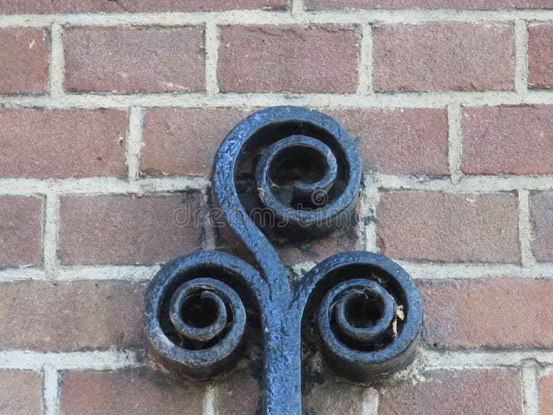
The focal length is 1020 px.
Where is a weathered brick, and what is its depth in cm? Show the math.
Pixel: (128, 228)
Opposite edges: (59, 232), (200, 223)
Size in pixels = sqrt((200 - 59)**2 + (232 - 223)**2) = 141 px
True size ~ 10.1 cm
Depth = focal length * true size / size in pixels = 1020 * 10.1 / 141 = 73.1 cm
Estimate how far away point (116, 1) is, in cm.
75.7
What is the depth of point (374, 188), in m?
0.731
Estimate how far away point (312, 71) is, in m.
0.748
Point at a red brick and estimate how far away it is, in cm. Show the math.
Pixel: (442, 57)
Opposite edges: (372, 57), (512, 57)
Size in pixels = 512 - 372 = 140 px
True size ~ 10.3 cm
Depth = focal length * true size / size in pixels = 1020 * 10.3 / 140 = 75.0 cm
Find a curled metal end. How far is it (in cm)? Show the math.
Pixel: (198, 312)
Opposite edges: (180, 373), (216, 251)
Size in pixels = sqrt((216 - 180)**2 + (373 - 251)**2) = 127 px
True size ~ 8.4 cm
Depth = focal length * true size / size in pixels = 1020 * 8.4 / 127 = 67.5 cm
